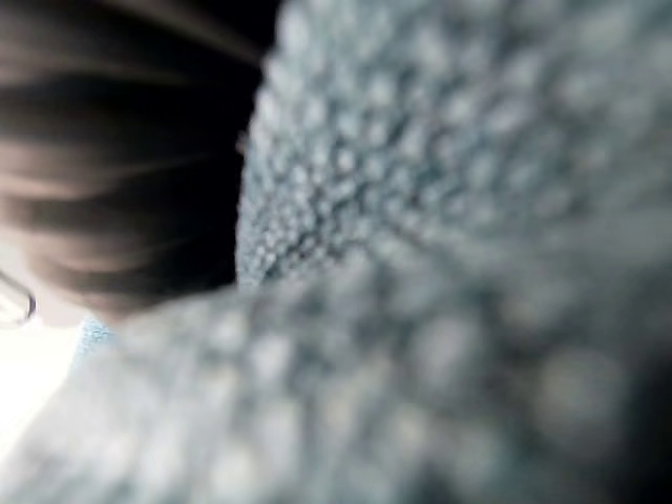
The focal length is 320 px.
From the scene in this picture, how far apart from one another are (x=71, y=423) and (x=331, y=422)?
25mm

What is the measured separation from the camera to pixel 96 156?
7.3 cm

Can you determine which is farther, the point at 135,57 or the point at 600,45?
the point at 135,57

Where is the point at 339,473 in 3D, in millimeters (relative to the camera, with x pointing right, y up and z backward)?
(1, -22, -34)

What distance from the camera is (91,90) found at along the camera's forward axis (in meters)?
0.067

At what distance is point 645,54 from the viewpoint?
17 millimetres

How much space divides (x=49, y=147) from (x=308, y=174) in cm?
6.8

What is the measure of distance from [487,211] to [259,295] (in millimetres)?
20

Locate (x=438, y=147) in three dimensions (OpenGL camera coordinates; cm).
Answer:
(1.2, 1.2, -3.3)

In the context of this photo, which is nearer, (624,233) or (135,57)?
(624,233)

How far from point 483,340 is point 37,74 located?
0.300ft

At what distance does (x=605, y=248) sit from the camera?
0.058 feet

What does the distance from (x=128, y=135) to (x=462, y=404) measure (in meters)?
0.083

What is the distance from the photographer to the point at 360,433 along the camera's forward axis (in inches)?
1.40

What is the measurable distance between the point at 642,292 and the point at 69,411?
1.48 inches

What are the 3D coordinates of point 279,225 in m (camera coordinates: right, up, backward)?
(-0.005, 0.004, -0.036)

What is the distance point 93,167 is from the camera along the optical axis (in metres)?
0.074

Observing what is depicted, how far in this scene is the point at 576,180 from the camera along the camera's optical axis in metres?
0.020

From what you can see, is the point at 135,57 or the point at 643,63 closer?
the point at 643,63

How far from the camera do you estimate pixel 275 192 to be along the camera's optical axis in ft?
0.127

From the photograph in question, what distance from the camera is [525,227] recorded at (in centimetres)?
2.3
